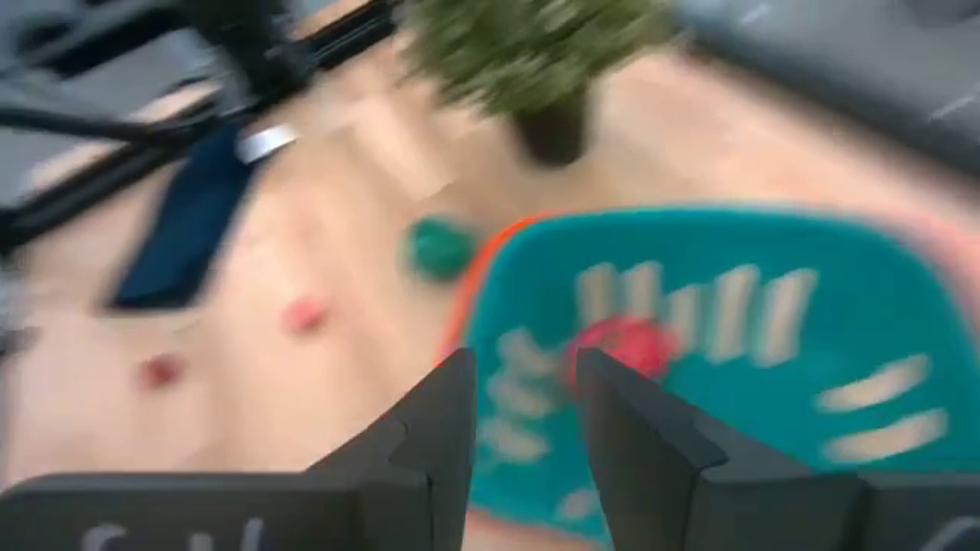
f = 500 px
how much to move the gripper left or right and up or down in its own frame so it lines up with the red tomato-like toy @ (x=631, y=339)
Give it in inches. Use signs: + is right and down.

[2.8, 3.0]

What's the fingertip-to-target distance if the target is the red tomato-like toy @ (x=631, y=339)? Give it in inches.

7.5

